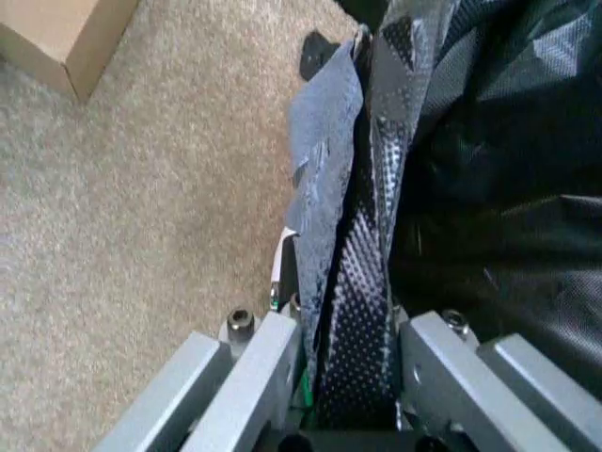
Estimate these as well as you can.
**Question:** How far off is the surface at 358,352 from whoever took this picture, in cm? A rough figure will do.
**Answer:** 9 centimetres

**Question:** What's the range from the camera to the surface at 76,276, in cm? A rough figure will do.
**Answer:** 26 centimetres

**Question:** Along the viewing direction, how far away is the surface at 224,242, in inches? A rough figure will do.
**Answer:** 13 inches

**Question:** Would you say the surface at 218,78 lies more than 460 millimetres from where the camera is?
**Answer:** no

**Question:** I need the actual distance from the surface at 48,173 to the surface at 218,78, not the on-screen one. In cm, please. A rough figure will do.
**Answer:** 17 centimetres

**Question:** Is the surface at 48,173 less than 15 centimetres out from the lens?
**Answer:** no

